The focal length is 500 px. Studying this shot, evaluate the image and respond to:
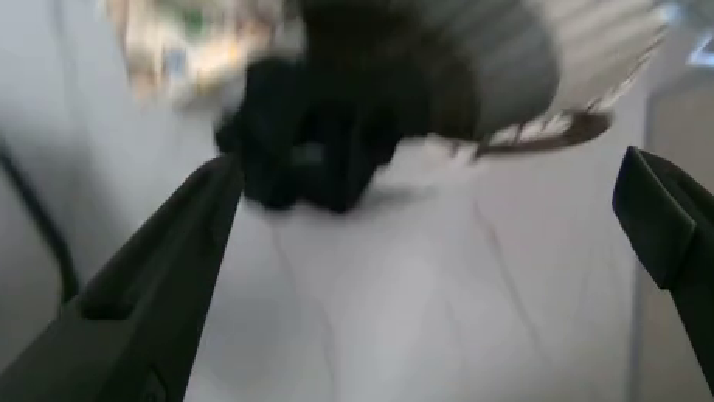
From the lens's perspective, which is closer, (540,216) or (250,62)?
(250,62)

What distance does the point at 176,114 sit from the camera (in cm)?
77.8

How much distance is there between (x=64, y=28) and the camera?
0.739 meters

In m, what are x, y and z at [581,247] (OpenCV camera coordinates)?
(0.461, 0.096, 1.004)

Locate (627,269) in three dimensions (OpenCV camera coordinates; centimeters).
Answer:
(58.0, 14.6, 103.8)

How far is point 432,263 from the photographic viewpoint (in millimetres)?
874

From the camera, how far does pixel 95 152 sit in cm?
72.5

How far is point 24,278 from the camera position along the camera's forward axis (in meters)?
0.670

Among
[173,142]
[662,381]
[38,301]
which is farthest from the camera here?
[662,381]

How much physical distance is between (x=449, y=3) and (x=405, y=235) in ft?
1.254

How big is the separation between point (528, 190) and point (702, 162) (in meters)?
0.399

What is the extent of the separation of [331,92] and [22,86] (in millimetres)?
595

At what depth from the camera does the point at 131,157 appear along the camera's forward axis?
739 mm

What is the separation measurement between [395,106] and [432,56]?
1.677 feet

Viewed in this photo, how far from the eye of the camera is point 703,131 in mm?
1034

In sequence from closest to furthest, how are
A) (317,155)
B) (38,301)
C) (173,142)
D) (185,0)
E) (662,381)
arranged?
1. (185,0)
2. (317,155)
3. (38,301)
4. (173,142)
5. (662,381)

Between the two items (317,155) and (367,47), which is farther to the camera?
(367,47)

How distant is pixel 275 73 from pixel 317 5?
15.71 inches

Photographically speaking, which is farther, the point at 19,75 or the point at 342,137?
the point at 19,75

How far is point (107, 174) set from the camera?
2.380 ft

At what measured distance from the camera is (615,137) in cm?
111.9

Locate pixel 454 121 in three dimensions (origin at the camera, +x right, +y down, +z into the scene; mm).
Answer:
(159, -129, 805)

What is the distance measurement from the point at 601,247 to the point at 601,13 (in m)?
0.575
